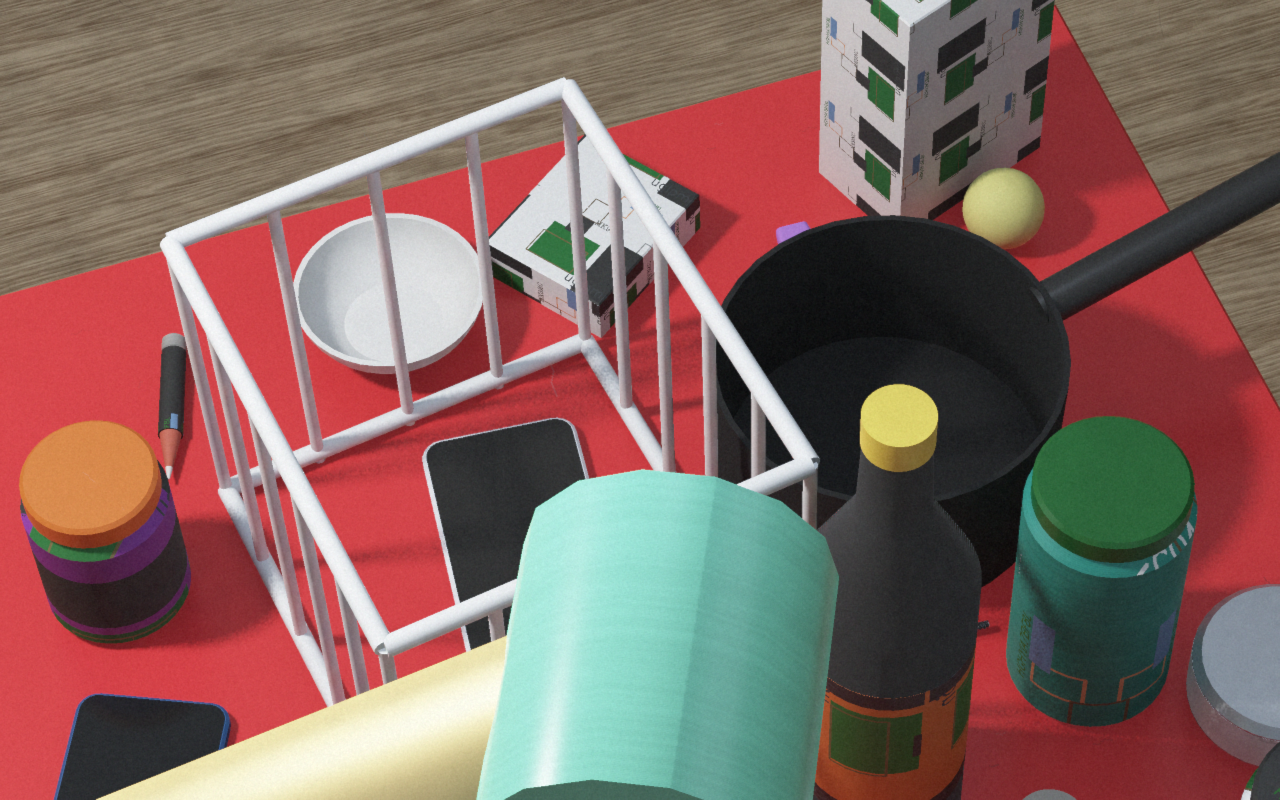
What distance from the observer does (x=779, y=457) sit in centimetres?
166.1

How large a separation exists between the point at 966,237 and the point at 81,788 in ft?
1.62

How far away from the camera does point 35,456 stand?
5.119ft

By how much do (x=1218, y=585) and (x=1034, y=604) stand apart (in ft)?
0.48

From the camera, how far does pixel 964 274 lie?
1646mm

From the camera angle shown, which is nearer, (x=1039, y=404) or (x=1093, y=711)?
(x=1093, y=711)

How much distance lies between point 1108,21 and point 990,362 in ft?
4.41

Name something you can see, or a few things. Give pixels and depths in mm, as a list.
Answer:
- ball (1004, 207): 1706 mm
- marker (172, 397): 1684 mm

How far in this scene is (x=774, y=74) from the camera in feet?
9.65

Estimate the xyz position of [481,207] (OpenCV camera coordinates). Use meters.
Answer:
(-0.074, -0.090, 1.579)

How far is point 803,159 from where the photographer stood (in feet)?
5.83

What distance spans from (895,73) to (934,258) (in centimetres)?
9.2

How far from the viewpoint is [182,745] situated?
5.154 feet

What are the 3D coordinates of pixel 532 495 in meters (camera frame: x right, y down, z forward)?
(-0.053, 0.047, 1.647)

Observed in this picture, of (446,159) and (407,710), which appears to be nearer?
(407,710)

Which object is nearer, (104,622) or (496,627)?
(496,627)

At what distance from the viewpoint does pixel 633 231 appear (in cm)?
171.6

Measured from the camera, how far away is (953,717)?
57.00 inches
